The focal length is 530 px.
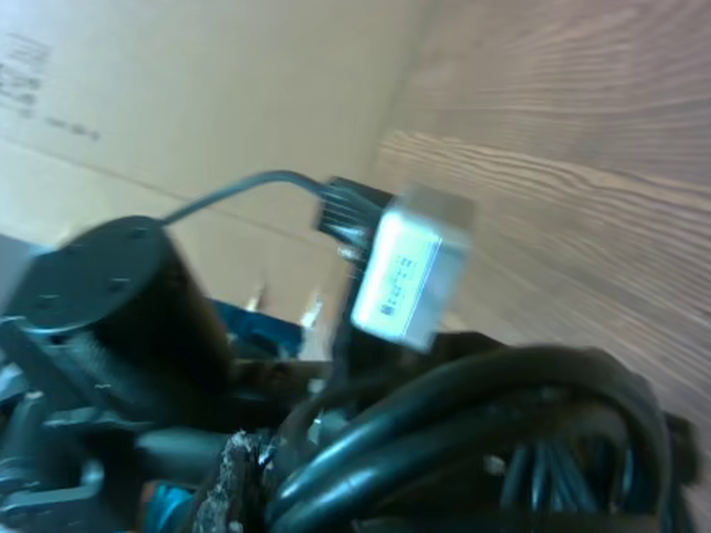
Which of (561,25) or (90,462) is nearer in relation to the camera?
(90,462)

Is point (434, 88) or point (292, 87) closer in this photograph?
point (434, 88)

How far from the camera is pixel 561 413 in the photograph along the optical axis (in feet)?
0.264

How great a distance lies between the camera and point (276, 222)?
2.894 feet

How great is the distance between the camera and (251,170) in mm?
846

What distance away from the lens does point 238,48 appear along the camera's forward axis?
31.12 inches

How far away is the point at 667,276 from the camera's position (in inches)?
13.17

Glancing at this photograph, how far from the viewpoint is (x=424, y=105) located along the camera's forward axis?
761 mm

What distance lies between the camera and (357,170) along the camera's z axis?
894mm

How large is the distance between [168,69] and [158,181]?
0.171 m

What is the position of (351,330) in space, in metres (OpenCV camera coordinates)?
(-0.002, 0.021, 0.177)

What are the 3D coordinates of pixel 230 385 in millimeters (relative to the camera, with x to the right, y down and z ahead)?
(-49, 46, 202)

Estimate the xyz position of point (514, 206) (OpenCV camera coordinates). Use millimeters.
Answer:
(139, -54, 493)

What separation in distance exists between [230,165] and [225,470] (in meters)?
0.805

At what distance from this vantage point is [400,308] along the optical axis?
0.539ft

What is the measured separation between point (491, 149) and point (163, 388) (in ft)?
1.525

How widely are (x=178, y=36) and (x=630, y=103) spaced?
62.4cm

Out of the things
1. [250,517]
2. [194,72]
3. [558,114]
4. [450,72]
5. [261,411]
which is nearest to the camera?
[250,517]

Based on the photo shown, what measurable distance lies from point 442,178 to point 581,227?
0.250 metres

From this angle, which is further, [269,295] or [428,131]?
[269,295]

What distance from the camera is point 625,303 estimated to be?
0.355m

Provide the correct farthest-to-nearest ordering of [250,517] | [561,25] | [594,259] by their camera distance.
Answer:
[561,25] > [594,259] > [250,517]

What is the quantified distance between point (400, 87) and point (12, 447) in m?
0.788
